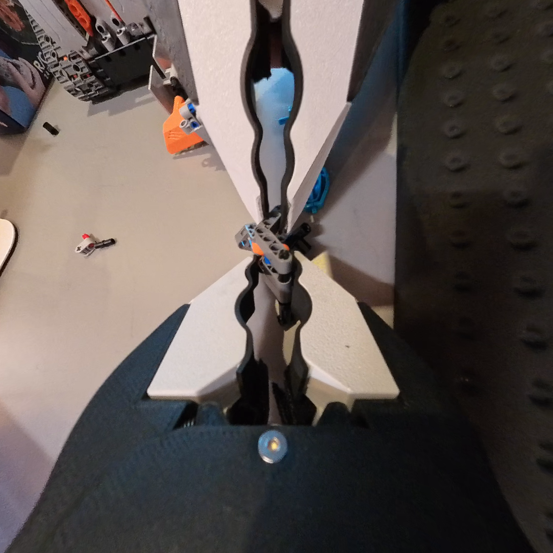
The small grey beam assembly @ x=269, y=245 has a depth from the camera of 12 centimeters.
The pale table @ x=128, y=194 lies at a distance from the tracked model @ x=91, y=64 of about 14 centimeters.
Given the tracked model @ x=91, y=64 and the black axle @ x=108, y=242, the farther one from the lens is the tracked model.
The pale table @ x=128, y=194 is at a depth of 21 centimeters.
The camera sees pixel x=120, y=171 at a depth of 22 centimeters.
Weighing pixel x=478, y=453 against pixel x=451, y=84 for camera distance, the nearer is pixel x=478, y=453.
Between the black axle @ x=108, y=242 and the small grey beam assembly @ x=269, y=245, the distance is 16 centimeters.
